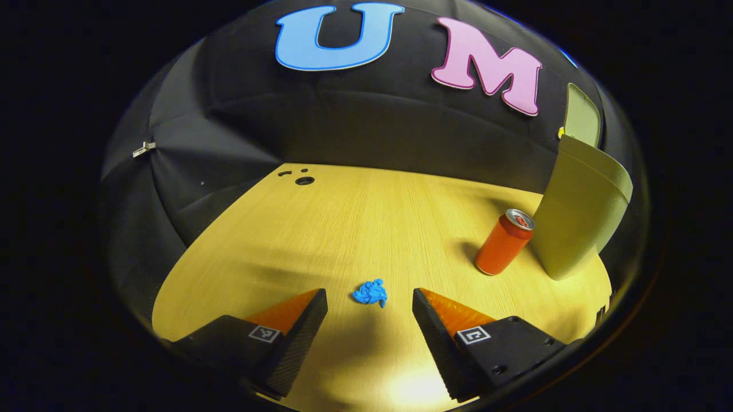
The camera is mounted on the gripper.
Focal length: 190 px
Estimate the distance that separates pixel 500,119 and pixel 400,86.
(a) 295 mm
(b) 135 mm
(c) 62 mm
(d) 645 mm
a
How far away does pixel 400,86 sit from the point where this was shot?
(a) 786 mm
(b) 225 mm
(c) 518 mm
(d) 342 mm
d
What's the depth to pixel 411,276?
(a) 159 mm
(b) 248 mm
(c) 102 mm
(d) 66 mm
b
